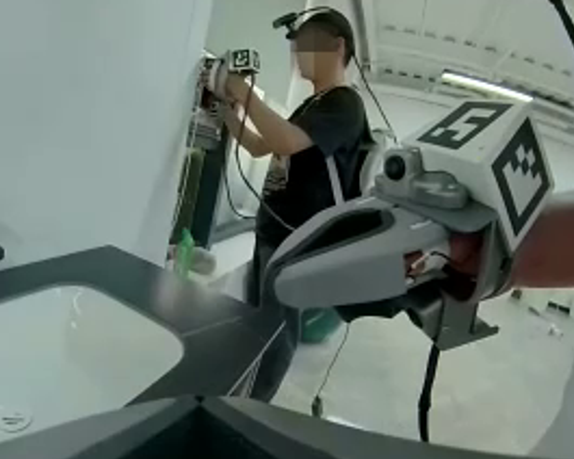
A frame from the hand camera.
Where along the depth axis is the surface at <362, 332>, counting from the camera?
231.5 centimeters
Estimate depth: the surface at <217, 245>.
192.0 centimeters
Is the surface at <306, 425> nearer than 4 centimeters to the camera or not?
no
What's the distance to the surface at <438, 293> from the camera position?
21.2 centimeters
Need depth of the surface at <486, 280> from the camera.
19.0 centimeters
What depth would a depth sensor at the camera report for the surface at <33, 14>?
38.8 centimeters
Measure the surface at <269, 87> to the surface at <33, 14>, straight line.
152.1 centimeters
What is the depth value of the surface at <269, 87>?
181.0 centimeters
